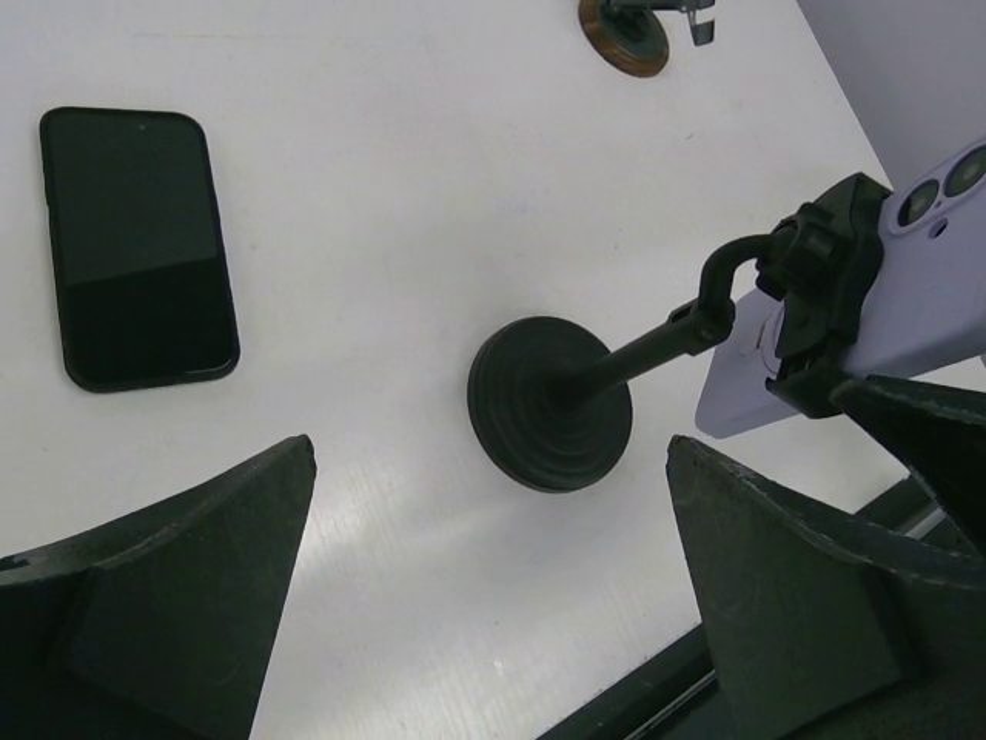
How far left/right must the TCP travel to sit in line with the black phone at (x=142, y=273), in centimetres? 17cm to the left
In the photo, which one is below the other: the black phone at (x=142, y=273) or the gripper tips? The gripper tips
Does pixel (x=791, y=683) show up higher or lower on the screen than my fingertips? Lower
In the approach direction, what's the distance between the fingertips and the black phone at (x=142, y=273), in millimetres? Around 146mm
